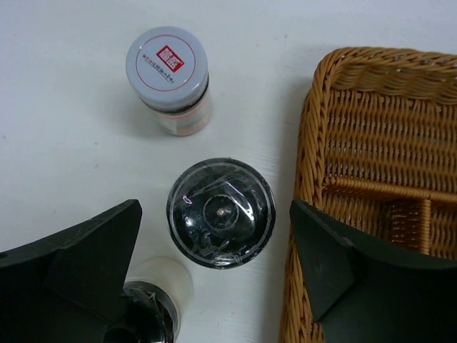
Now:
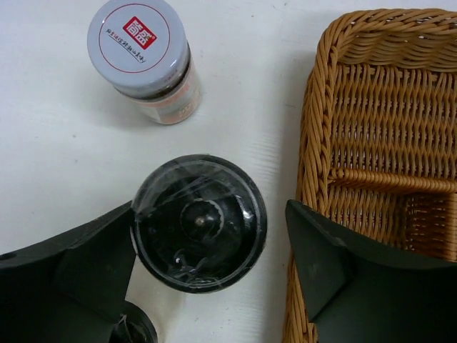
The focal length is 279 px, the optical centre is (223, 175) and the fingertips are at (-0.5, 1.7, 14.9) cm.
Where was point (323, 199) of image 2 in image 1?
[318, 203]
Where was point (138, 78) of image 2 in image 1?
[167, 96]
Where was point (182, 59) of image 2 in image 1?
[204, 82]
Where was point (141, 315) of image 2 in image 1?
[164, 295]
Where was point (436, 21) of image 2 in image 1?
[410, 58]
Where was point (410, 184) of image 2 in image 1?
[390, 191]
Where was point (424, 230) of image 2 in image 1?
[403, 232]
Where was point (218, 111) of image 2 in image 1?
[226, 126]
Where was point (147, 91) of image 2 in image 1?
[174, 107]
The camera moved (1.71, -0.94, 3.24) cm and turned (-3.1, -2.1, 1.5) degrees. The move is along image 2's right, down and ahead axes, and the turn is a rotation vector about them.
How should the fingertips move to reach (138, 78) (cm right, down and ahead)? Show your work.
Match in image 1: (167, 96)
Lens distortion: small
With the camera's turn undone = (167, 96) rotated by (3.1, 2.1, -1.5) degrees = (174, 81)
Disparity in x = 174 − 138 = 36 px
Pixels from centre = 174 − 223 = -49 px
Depth = (focal length × move right − pixels from centre × move ahead) ÷ disparity = (279 × 1.71 − (-49) × 3.24) ÷ 36 = (477.09 − (-158.76)) ÷ 36 = 635.85 ÷ 36 = 17.7 cm
Right of the camera = (x − centre x) × depth ÷ focal length = (138 − 223) × 17.7 ÷ 279 = -5.4 cm
Down from the camera = (y − centre y) × depth ÷ focal length = (78 − 175) × 17.7 ÷ 279 = -6.2 cm
From the fingertips = (right, down, depth) − fingertips = (-5.4, -6.2, 17.7) − (-0.5, 1.7, 14.9) = (-4.9, -7.9, 2.8) cm
Would closing now pinch that exact spot? no
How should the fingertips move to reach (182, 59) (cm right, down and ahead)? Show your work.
Match in image 1: (204, 82)
Lens distortion: small
With the camera's turn undone = (204, 82) rotated by (3.1, 2.1, -1.5) degrees = (211, 66)
Disparity in x = 211 − 182 = 29 px
Pixels from centre = 211 − 223 = -12 px
Depth = (focal length × move right − pixels from centre × move ahead) ÷ disparity = (279 × 1.71 − (-12) × 3.24) ÷ 29 = (477.09 − (-38.88)) ÷ 29 = 515.97 ÷ 29 = 17.8 cm
Right of the camera = (x − centre x) × depth ÷ focal length = (182 − 223) × 17.8 ÷ 279 = -2.6 cm
Down from the camera = (y − centre y) × depth ÷ focal length = (59 − 175) × 17.8 ÷ 279 = -7.4 cm
From the fingertips = (right, down, depth) − fingertips = (-2.6, -7.4, 17.8) − (-0.5, 1.7, 14.9) = (-2.1, -9.1, 2.9) cm
Would closing now pinch that exact spot? no
